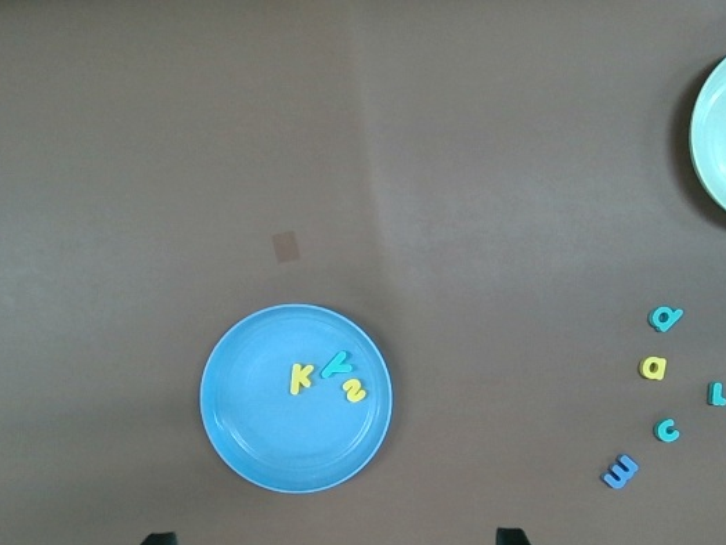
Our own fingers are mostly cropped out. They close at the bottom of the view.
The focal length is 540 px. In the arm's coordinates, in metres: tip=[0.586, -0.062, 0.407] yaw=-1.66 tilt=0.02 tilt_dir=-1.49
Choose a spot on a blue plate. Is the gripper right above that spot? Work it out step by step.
Blue plate: at (306, 441)
Spot straight below the gripper: (355, 364)
Gap right in the picture ≈ -0.055 m
Gap up in the picture ≈ -0.082 m
Picture right, in the arm's axes = (cos(yaw), sin(yaw)) = (cos(-1.66), sin(-1.66)) = (-0.089, -0.996)
Picture up, in the arm's axes = (-sin(yaw), cos(yaw)) = (0.996, -0.089)
Move = gap right × picture right + gap up × picture up = -0.055 × (-0.089, -0.996) + (-0.082) × (0.996, -0.089) = (-0.077, 0.062) m
New position = tip + move = (0.586, -0.062) + (-0.077, 0.062) = (0.509, 0.000) m
Length of the move = √((-0.077)² + 0.062²) = 0.099 m
Lined up (within 0.02 m)? 0.099 ≥ 0.02, so no
